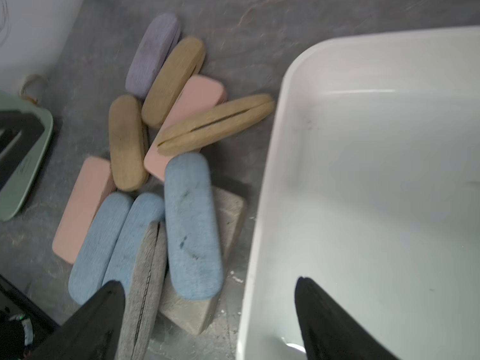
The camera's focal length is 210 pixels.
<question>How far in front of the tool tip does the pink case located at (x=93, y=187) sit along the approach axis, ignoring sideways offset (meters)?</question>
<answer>0.245 m</answer>
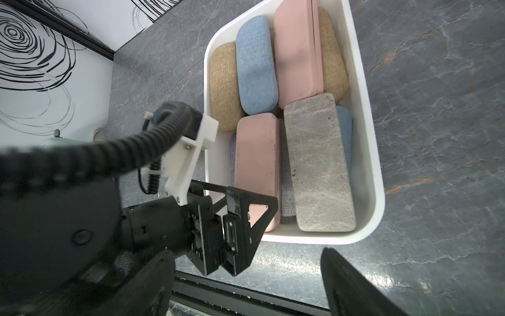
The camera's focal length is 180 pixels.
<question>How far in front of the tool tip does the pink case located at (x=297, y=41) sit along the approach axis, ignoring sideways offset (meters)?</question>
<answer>0.237 m</answer>
